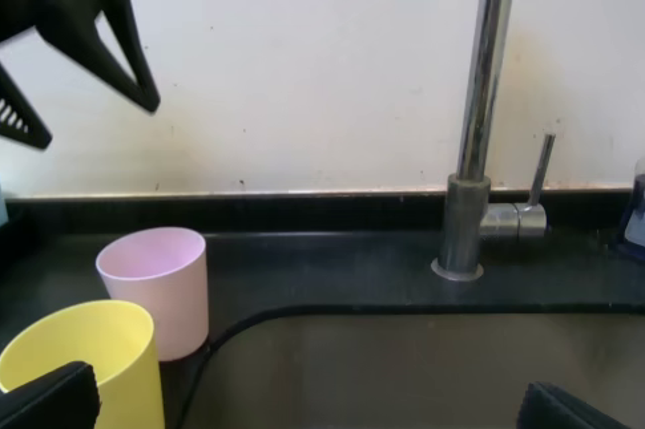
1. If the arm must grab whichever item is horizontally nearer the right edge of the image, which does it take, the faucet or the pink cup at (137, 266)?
the faucet
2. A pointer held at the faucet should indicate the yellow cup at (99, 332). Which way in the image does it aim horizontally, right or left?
left
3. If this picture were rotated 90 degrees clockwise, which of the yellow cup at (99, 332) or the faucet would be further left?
the yellow cup
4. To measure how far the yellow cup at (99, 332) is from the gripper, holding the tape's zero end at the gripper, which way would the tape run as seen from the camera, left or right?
left
